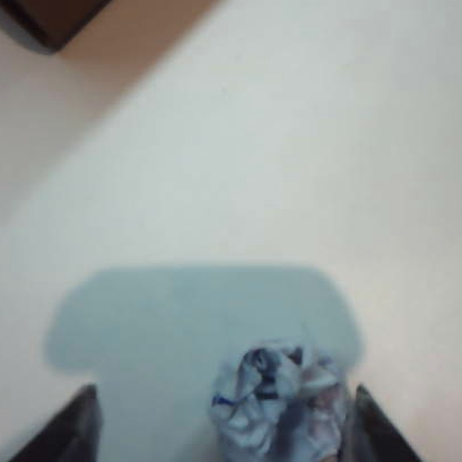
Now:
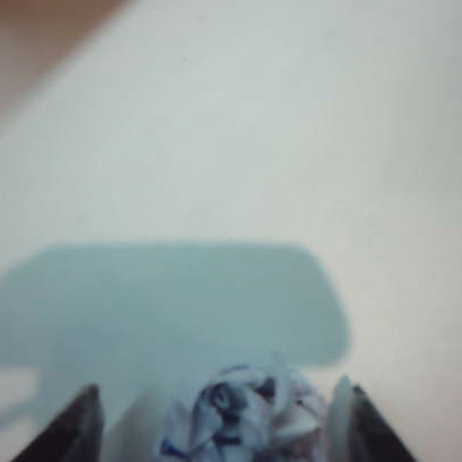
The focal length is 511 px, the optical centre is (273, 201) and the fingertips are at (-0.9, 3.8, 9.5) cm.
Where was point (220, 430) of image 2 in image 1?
[260, 386]
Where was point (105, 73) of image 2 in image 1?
[159, 105]
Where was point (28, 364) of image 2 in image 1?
[89, 369]
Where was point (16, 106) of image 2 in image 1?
[85, 134]
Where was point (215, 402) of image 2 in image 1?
[255, 363]
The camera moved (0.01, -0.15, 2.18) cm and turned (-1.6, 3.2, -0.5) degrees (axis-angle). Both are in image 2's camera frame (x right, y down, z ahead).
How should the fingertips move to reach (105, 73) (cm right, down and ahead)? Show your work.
Same point in image 1: (159, 105)
Lens distortion: small
With the camera's turn undone = (159, 105) rotated by (1.6, -3.2, 0.5) degrees = (129, 88)
Parallax in x = 129 - 105 = 24 px
Pixels from centre = 129 - 273 = -144 px
Depth = (focal length · move right - pixels from centre · move ahead) / parallax = (511 · 0.01 - (-144) · 2.18) / 24 = (5.11 - (-313.92)) / 24 = 319.03 / 24 = 13.3 cm
Right of the camera = (x - centre x) · depth / focal length = (105 - 273) · 13.3 / 511 = -4.4 cm
Down from the camera = (y - centre y) · depth / focal length = (73 - 201) · 13.3 / 511 = -3.3 cm
Offset = (right, down, depth) - fingertips = (-4.4, -3.3, 13.3) - (-0.9, 3.8, 9.5) = (-3.5, -7.1, 3.8) cm
If I closed now, would that point be between the fingertips? no
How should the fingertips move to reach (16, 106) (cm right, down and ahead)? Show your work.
Same point in image 1: (85, 134)
Lens distortion: small
With the camera's turn undone = (85, 134) rotated by (1.6, -3.2, 0.5) degrees = (52, 116)
Parallax in x = 52 - 16 = 36 px
Pixels from centre = 52 - 273 = -221 px
Depth = (focal length · move right - pixels from centre · move ahead) / parallax = (511 · 0.01 - (-221) · 2.18) / 36 = (5.11 - (-481.78)) / 36 = 486.89 / 36 = 13.5 cm
Right of the camera = (x - centre x) · depth / focal length = (16 - 273) · 13.5 / 511 = -6.8 cm
Down from the camera = (y - centre y) · depth / focal length = (106 - 201) · 13.5 / 511 = -2.5 cm
Offset = (right, down, depth) - fingertips = (-6.8, -2.5, 13.5) - (-0.9, 3.8, 9.5) = (-5.9, -6.3, 4.0) cm
If I closed now, would that point be between the fingertips? no
